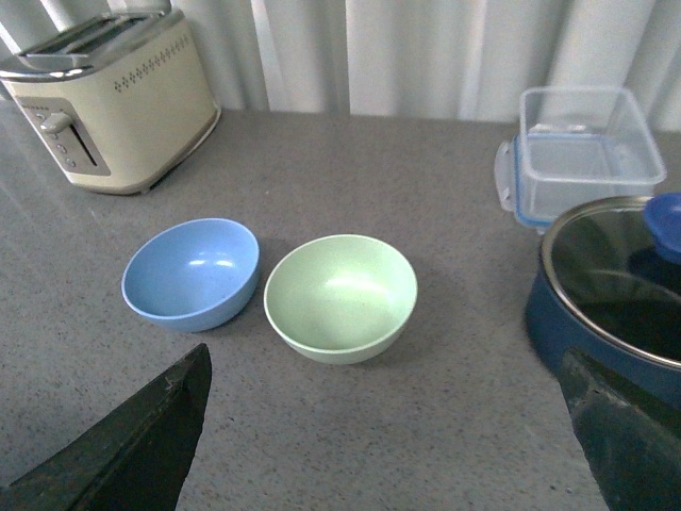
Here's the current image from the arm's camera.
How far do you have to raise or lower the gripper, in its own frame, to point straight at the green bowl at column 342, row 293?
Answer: The gripper's vertical error to the green bowl at column 342, row 293, expressed in its own frame, is 171 mm down.
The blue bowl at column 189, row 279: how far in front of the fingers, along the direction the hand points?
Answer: Along the tool axis, the blue bowl at column 189, row 279 sits beyond the tool tip by 304 mm.
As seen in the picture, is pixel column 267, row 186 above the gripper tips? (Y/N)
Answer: Y.
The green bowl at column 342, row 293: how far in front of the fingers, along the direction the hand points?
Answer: Along the tool axis, the green bowl at column 342, row 293 sits beyond the tool tip by 275 mm.
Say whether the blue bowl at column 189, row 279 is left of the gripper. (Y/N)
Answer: Y
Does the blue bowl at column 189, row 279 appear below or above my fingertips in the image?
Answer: In the image, the blue bowl at column 189, row 279 is above the fingertips.
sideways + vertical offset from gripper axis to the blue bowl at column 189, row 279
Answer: The alignment correction needed for the blue bowl at column 189, row 279 in the gripper's own frame is 170 mm left and 174 mm down.
